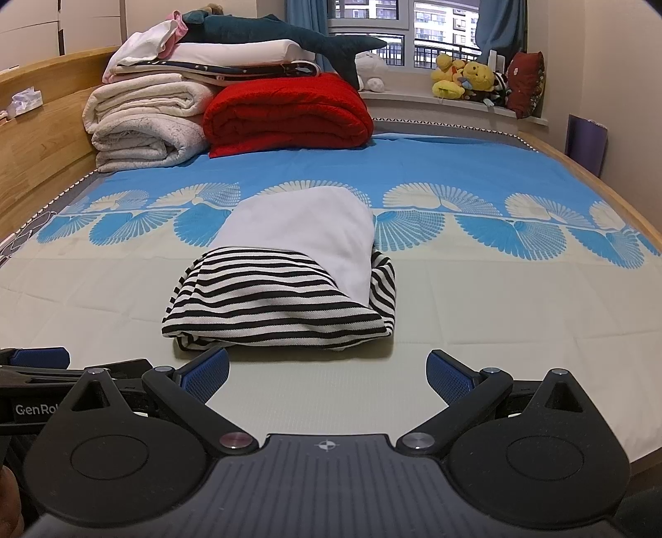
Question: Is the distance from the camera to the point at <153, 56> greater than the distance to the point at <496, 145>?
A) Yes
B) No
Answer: B

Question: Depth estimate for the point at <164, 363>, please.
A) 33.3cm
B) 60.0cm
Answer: A

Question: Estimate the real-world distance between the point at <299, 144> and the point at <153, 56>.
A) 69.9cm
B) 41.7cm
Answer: A

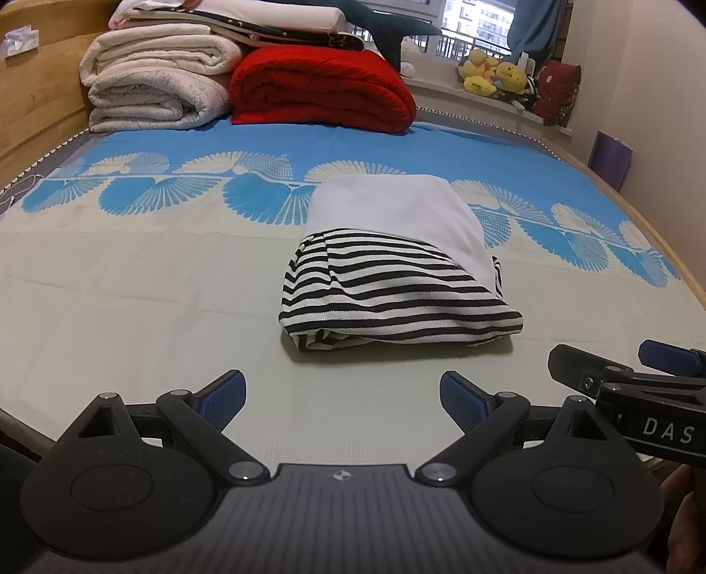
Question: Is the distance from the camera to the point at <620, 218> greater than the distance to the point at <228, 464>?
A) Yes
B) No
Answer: A

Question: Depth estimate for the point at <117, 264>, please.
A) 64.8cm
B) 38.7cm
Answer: B

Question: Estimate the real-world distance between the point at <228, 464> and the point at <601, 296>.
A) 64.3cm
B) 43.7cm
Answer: A

